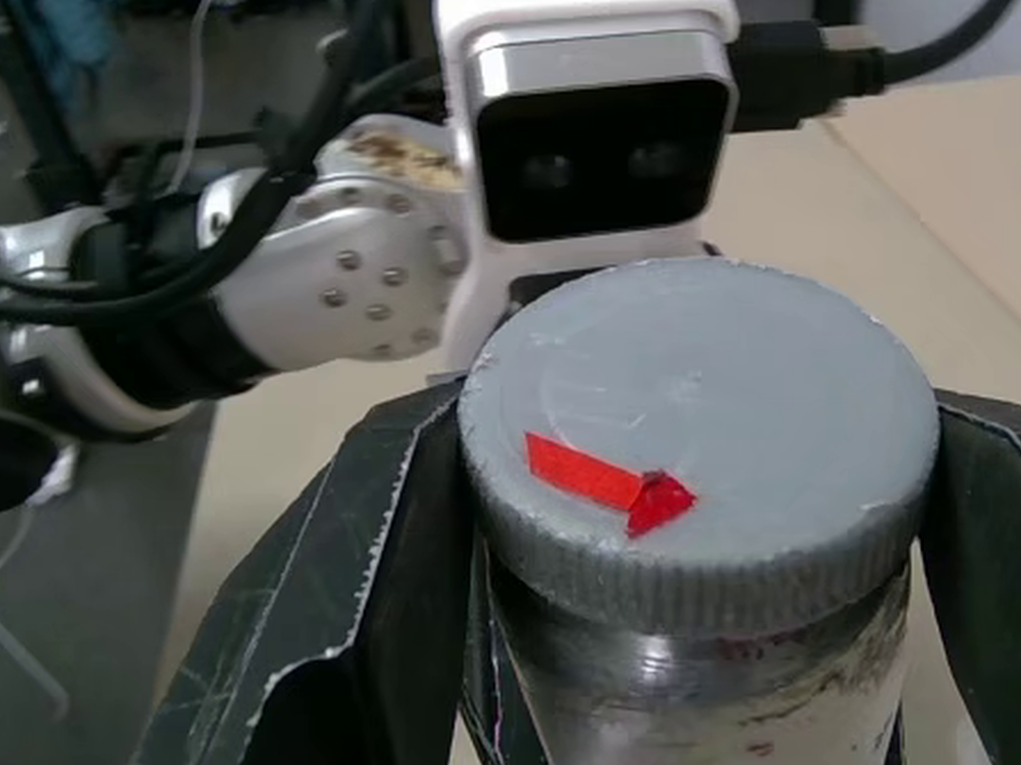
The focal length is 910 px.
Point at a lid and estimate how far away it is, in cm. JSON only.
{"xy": [736, 377], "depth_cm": 9.1}
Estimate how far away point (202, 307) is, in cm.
24.9
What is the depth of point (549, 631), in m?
0.08
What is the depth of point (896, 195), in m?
0.58
